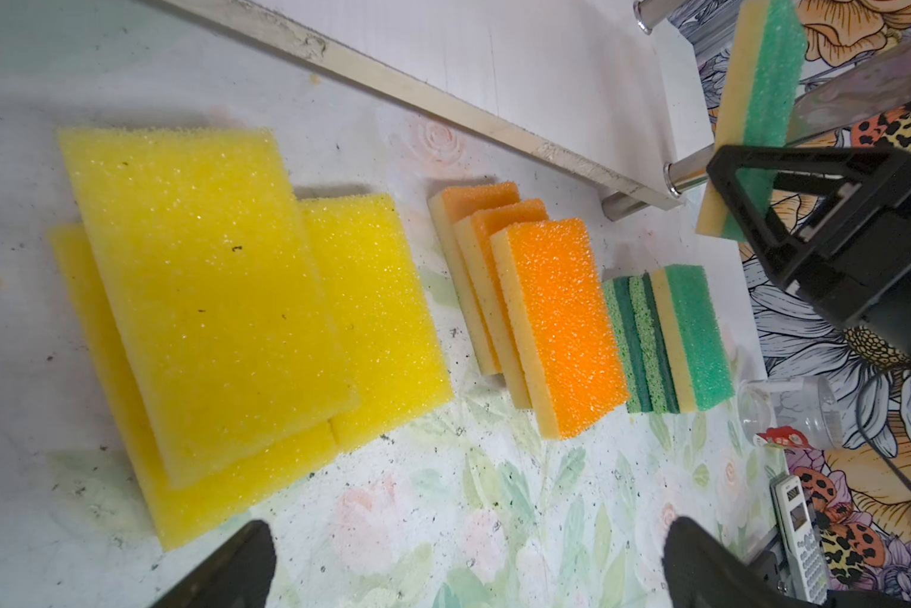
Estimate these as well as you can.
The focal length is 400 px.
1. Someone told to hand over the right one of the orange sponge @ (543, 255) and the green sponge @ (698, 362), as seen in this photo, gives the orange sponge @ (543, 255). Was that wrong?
yes
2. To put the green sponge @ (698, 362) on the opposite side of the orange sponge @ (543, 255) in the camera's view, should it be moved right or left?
left
